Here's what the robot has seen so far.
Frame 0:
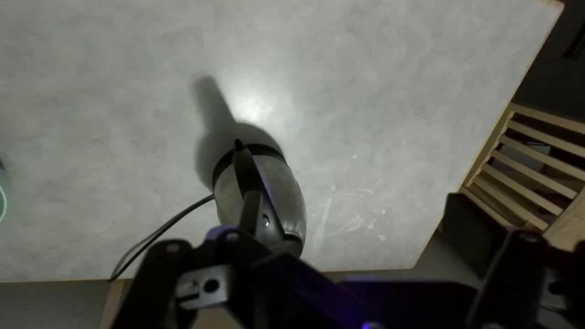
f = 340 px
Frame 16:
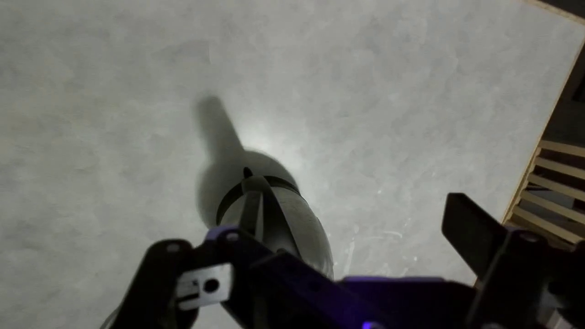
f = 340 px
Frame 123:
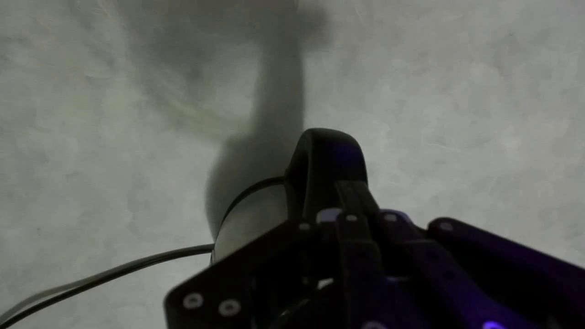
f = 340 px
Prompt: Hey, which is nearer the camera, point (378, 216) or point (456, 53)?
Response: Point (378, 216)

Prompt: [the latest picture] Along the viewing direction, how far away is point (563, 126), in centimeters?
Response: 43.4 cm

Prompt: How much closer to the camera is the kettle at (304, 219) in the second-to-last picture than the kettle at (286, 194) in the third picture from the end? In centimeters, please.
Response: 9.1 cm

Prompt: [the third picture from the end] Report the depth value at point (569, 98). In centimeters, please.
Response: 189.4 cm

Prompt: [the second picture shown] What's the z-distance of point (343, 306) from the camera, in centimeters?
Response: 7.4 cm

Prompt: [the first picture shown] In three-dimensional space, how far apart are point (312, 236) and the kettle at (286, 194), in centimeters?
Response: 33.4 cm

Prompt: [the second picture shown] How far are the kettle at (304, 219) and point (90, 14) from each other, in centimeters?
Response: 37.9 cm

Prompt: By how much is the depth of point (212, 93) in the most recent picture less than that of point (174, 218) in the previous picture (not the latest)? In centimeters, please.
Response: 16.7 cm

